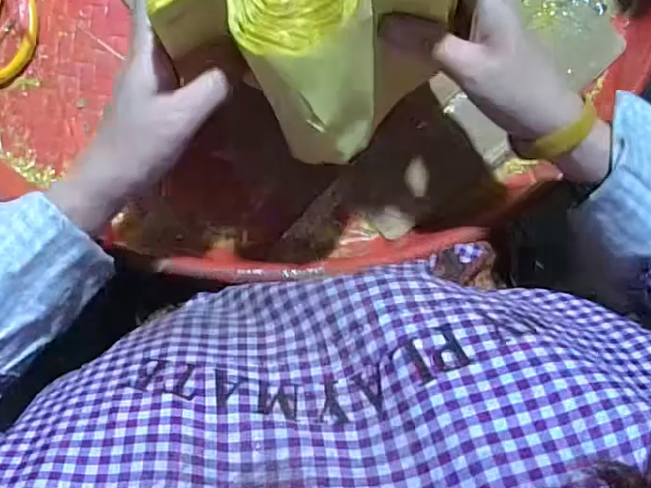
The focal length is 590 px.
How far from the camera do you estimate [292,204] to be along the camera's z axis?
1.377ft

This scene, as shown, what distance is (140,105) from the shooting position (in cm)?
28.3

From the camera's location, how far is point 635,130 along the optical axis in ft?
1.007

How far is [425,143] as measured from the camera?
16.53 inches

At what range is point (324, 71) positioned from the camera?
25.2 cm

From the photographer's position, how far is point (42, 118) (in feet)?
1.341

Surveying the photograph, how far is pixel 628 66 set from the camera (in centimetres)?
42.4
